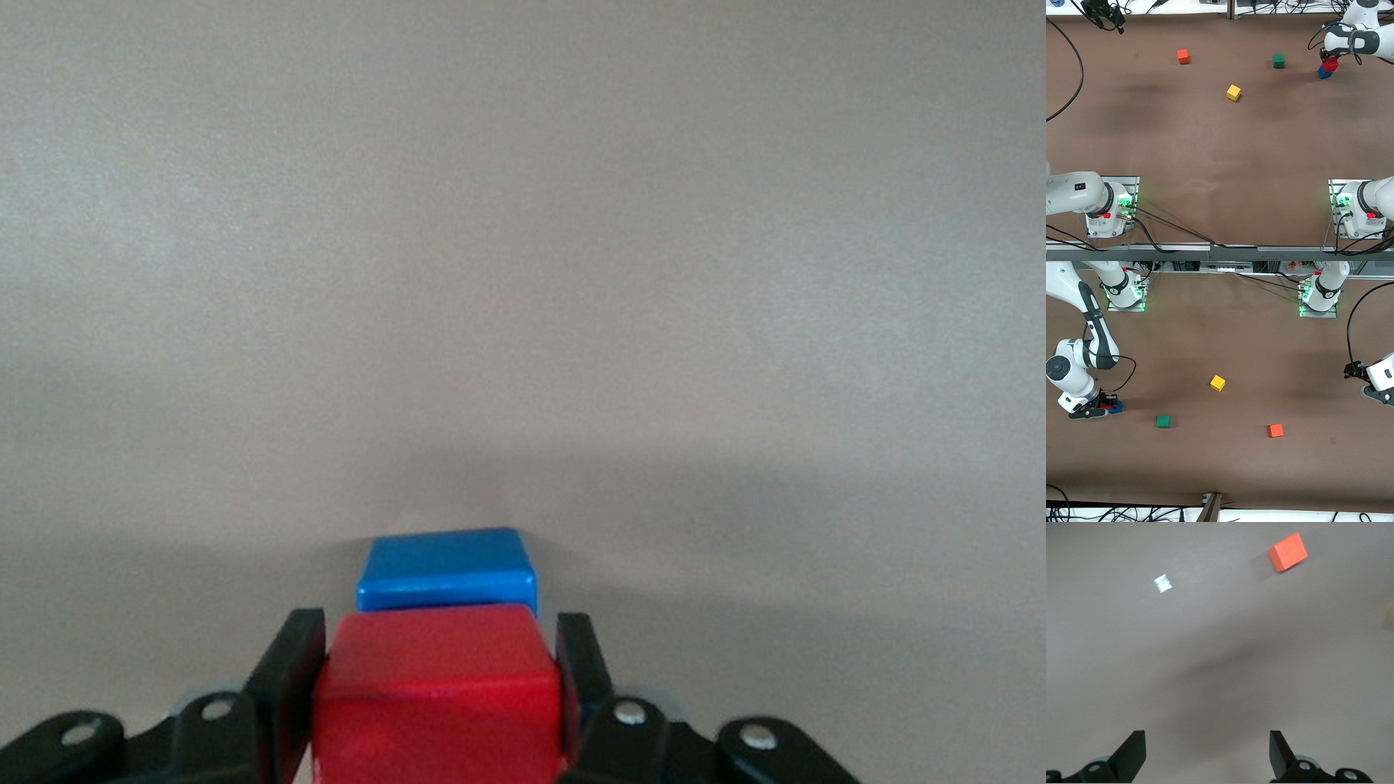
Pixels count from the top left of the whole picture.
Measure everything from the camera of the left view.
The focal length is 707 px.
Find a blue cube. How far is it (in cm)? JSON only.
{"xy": [448, 570], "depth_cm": 19.4}
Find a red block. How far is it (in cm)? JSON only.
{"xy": [437, 717], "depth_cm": 13.2}
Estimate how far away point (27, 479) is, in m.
0.224
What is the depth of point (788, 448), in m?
0.241
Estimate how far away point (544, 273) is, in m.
0.232
